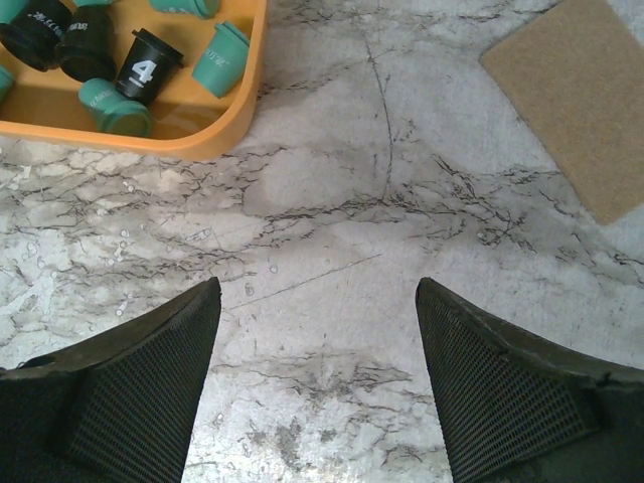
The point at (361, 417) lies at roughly 11 in from the camera.
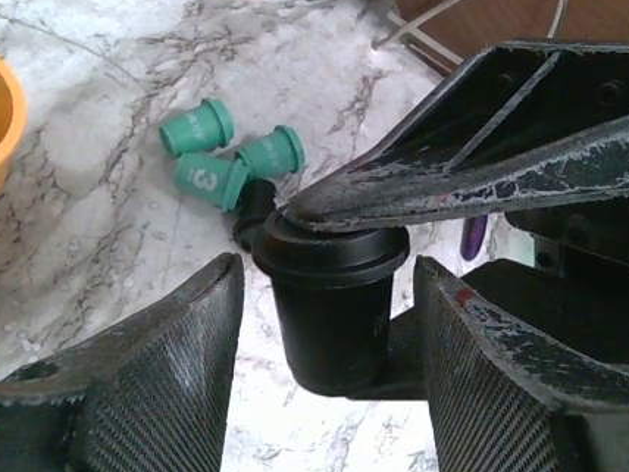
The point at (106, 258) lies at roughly 14 in from the camera.
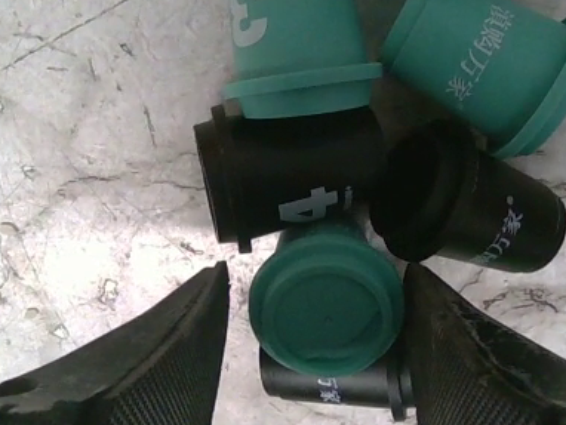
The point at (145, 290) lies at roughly 7 in from the camera.
